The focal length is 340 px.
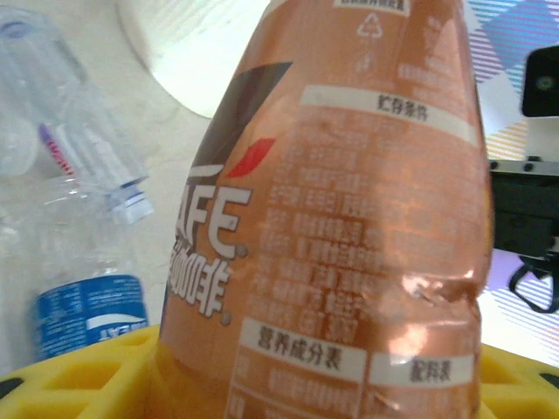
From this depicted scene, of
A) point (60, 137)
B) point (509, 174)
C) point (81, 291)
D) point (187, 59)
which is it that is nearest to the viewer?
point (81, 291)

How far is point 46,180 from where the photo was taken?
267mm

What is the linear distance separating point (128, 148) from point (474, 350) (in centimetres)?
28.5

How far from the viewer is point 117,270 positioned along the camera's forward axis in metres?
0.287

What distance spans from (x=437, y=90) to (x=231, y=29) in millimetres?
399

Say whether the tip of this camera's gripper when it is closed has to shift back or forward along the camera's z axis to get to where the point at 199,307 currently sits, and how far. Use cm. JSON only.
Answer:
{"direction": "back", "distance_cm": 3.6}

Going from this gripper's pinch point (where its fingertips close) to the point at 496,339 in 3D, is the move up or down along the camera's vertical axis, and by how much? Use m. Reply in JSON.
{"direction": "down", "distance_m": 0.185}

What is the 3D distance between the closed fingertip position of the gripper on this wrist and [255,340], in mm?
46

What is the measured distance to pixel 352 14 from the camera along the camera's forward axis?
58 mm

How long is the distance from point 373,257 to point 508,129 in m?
0.669

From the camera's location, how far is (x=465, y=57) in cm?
6.2

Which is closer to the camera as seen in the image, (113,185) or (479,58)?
(113,185)

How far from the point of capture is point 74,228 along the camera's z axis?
0.886 ft

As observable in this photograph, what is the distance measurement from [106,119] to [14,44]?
0.082 metres

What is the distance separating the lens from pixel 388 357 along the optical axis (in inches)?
1.80

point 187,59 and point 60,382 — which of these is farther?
point 187,59

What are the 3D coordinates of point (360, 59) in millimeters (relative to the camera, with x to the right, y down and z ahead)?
(14, -25, 56)

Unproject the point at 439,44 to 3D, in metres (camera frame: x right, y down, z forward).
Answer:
(0.029, -0.029, 0.059)

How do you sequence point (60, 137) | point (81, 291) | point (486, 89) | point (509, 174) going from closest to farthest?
point (81, 291) < point (509, 174) < point (60, 137) < point (486, 89)

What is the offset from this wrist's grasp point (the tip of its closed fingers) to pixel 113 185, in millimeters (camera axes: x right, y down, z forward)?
(-126, -55, 173)

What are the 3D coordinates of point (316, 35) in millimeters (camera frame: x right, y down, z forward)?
(7, -31, 60)

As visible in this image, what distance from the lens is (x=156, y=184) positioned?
0.373 metres

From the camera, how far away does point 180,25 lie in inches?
16.07

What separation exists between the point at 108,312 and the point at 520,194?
0.853 feet

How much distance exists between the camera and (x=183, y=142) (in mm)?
450

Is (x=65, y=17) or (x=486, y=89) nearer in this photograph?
(x=65, y=17)

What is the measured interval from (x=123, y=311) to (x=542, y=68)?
0.295 m
